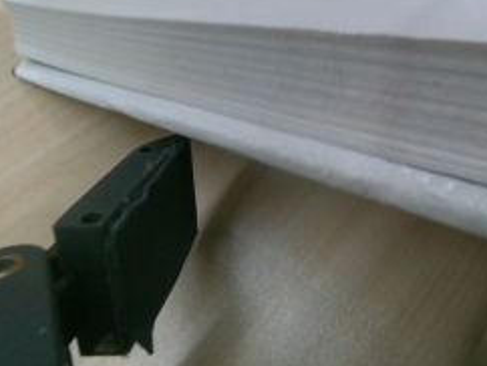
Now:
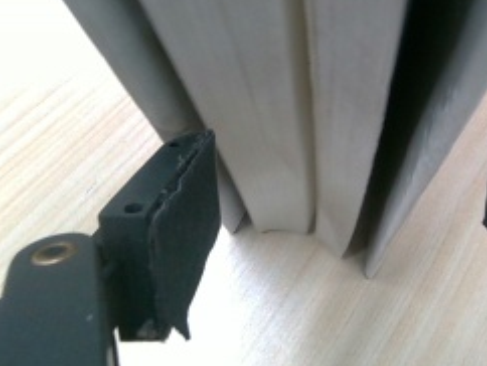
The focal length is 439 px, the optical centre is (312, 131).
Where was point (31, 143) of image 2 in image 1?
out of view
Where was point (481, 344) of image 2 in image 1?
out of view
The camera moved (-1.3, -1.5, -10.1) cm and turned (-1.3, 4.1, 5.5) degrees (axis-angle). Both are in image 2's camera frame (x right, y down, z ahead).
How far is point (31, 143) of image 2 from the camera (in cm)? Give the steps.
Match in image 1: out of view, so can't triangulate
Depth by eye: about 23.1 cm
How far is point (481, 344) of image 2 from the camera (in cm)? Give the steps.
Match in image 1: out of view, so can't triangulate
Depth by eye: about 18.0 cm
